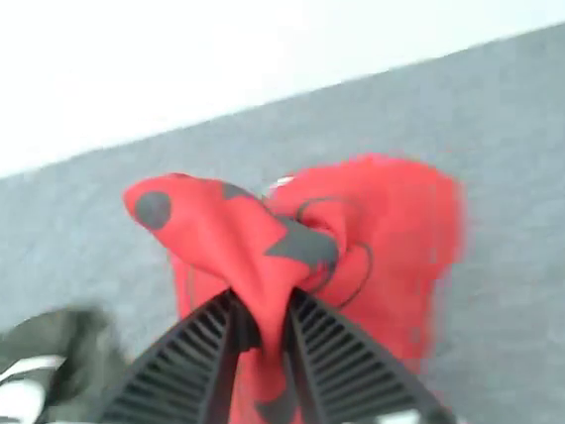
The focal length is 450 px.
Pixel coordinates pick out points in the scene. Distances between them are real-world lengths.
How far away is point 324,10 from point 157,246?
257mm

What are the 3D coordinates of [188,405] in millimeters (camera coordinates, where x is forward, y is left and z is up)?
(84, 18, -36)

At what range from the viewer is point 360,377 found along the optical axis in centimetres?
9.0

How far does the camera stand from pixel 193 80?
43.1 cm

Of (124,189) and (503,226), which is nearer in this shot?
(503,226)

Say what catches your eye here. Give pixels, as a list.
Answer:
- bunched red shirt (372,227)

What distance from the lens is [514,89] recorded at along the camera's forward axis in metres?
0.43

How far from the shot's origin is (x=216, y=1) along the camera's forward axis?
36.9 cm

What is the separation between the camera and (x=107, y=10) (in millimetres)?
354

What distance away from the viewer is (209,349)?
0.332ft

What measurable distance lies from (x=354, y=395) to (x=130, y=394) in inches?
1.68

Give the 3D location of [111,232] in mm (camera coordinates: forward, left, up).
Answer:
(416, 157, -19)

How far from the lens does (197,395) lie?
3.44 inches

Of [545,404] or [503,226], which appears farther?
[503,226]

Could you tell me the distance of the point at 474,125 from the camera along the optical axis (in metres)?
0.42

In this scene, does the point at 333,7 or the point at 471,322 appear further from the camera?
the point at 333,7

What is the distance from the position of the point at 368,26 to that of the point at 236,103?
149mm

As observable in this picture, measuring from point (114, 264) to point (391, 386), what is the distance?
1.167 feet
